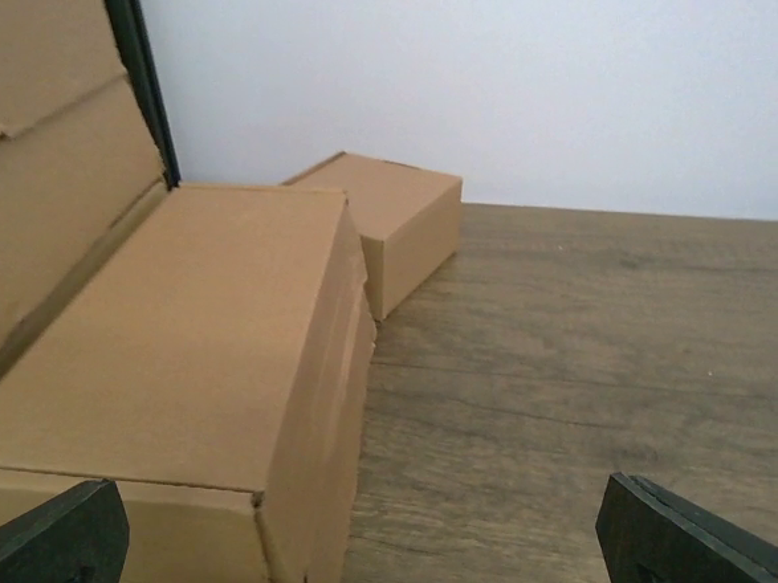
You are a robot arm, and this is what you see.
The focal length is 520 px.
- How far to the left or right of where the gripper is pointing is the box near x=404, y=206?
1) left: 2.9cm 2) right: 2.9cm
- 2
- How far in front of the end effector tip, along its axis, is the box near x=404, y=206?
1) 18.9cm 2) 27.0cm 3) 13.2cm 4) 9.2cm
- 2
